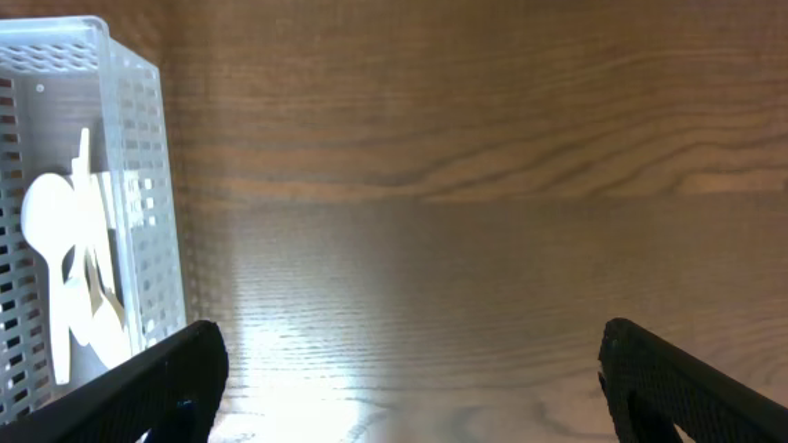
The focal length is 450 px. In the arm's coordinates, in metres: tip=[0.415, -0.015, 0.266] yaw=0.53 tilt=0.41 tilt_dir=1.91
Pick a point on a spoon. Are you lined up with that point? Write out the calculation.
Spoon: pixel (47, 206)
Where the gripper would land: (377, 224)
Offset right in the picture ≈ -0.254 m
Offset up in the picture ≈ 0.014 m
Picture right, in the arm's axes = (cos(yaw), sin(yaw)) = (cos(0.53), sin(0.53)) = (0.863, 0.506)
Picture up, in the arm's axes = (-sin(yaw), cos(yaw)) = (-0.506, 0.863)
Move = offset right * picture right + offset up * picture up = -0.254 * (0.863, 0.506) + 0.014 * (-0.506, 0.863) = (-0.226, -0.116) m
Target = tip + move = (0.415, -0.015) + (-0.226, -0.116) = (0.189, -0.131) m
Distance to move = sqrt((-0.226)^2 + (-0.116)^2) = 0.254 m
Lined up (within 0.02 m)? 0.254 >= 0.02, so no
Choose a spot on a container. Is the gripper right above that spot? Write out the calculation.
Container: pixel (57, 79)
Where the gripper would land: (377, 224)
Offset right in the picture ≈ -0.249 m
Offset up in the picture ≈ 0.112 m
Picture right, in the arm's axes = (cos(yaw), sin(yaw)) = (cos(0.53), sin(0.53)) = (0.863, 0.506)
Picture up, in the arm's axes = (-sin(yaw), cos(yaw)) = (-0.506, 0.863)
Move = offset right * picture right + offset up * picture up = -0.249 * (0.863, 0.506) + 0.112 * (-0.506, 0.863) = (-0.272, -0.029) m
Target = tip + move = (0.415, -0.015) + (-0.272, -0.029) = (0.143, -0.044) m
Distance to move = sqrt((-0.272)^2 + (-0.029)^2) = 0.274 m
Lined up (within 0.02 m)? 0.274 >= 0.02, so no
